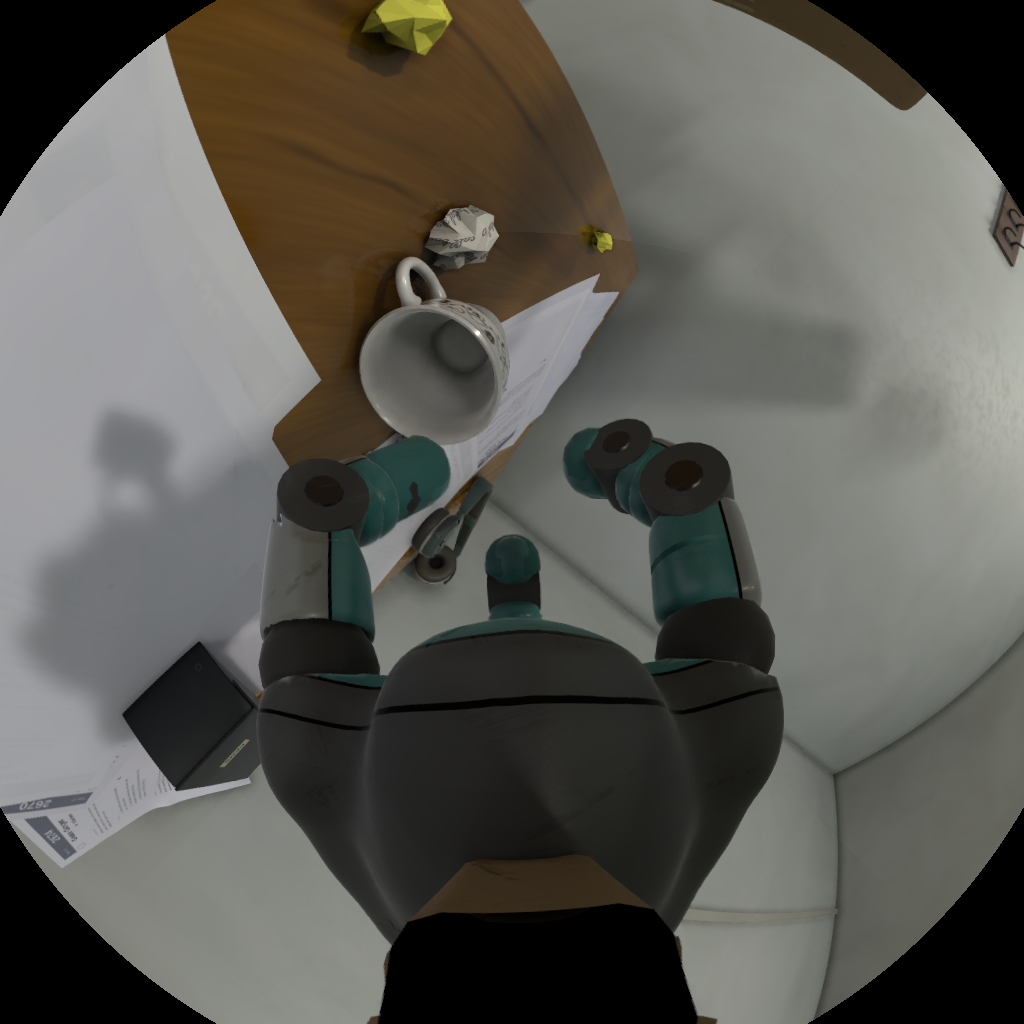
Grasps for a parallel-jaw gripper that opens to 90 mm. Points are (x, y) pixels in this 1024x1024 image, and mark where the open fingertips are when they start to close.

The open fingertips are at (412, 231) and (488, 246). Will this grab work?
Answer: Yes

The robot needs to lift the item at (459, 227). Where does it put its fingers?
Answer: [[442, 190], [469, 271]]

